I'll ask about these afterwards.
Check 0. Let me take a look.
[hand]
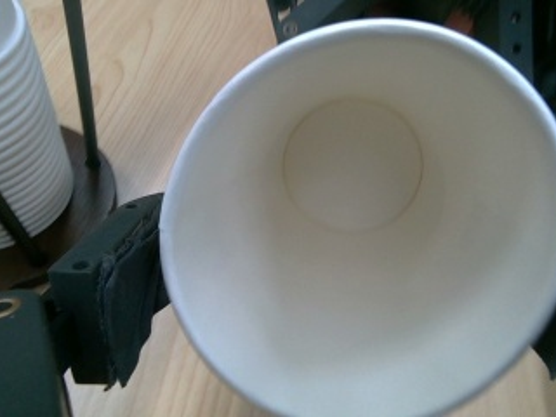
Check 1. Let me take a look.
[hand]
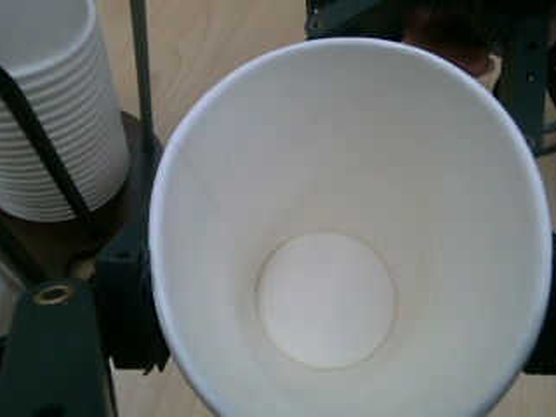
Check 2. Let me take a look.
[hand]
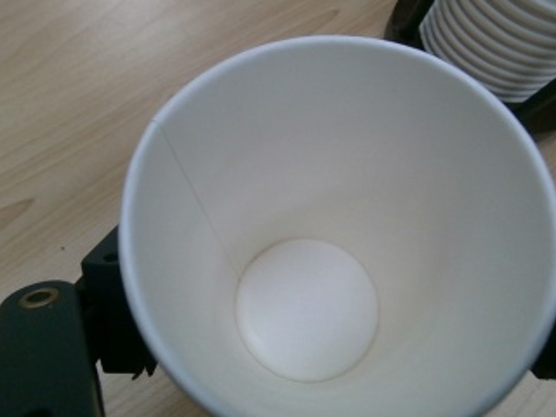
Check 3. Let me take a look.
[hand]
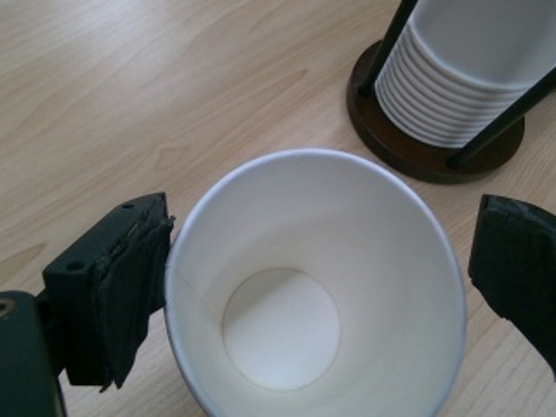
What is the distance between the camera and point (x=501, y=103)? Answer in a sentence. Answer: In this image, the depth of point (x=501, y=103) is roughly 17.3 cm.
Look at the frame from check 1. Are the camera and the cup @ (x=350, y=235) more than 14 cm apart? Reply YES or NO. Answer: NO.
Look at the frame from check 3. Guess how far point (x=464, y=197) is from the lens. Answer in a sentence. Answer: Looking through the camera, point (x=464, y=197) is about 21.0 cm away.
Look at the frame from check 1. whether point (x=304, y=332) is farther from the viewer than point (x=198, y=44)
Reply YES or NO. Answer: NO.
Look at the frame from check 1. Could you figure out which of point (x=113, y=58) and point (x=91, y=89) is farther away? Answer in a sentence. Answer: Comparing point (x=113, y=58) with point (x=91, y=89), the object at greater depth is point (x=113, y=58).
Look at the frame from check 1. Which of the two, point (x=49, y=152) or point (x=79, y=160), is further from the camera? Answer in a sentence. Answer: Between point (x=49, y=152) and point (x=79, y=160), the more distant from the lens is point (x=79, y=160).
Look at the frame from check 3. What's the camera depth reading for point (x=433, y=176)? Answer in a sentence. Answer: The distance between the lens and point (x=433, y=176) is 20.4 cm.
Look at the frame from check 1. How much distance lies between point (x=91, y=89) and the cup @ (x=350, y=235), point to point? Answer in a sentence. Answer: Point (x=91, y=89) and the cup @ (x=350, y=235) are 12.4 cm apart.
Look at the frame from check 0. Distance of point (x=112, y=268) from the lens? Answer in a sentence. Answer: From where the picture was taken, point (x=112, y=268) is about 6.7 cm away.
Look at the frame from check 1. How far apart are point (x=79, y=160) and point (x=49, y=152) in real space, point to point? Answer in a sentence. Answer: The segment joining point (x=79, y=160) and point (x=49, y=152) has a length of 3.5 cm.
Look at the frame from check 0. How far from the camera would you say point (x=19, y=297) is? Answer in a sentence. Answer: Point (x=19, y=297) appears at a camera distance of 6.4 cm.
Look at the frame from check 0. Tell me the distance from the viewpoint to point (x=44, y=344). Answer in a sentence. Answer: The picture puts point (x=44, y=344) at a depth of 5.5 cm.
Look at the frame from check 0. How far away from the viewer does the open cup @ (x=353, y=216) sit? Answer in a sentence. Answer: As far as I can tell, the open cup @ (x=353, y=216) is 12.0 cm from the camera.
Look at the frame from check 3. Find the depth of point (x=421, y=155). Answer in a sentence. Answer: Point (x=421, y=155) lies at roughly 20.5 cm from the camera.
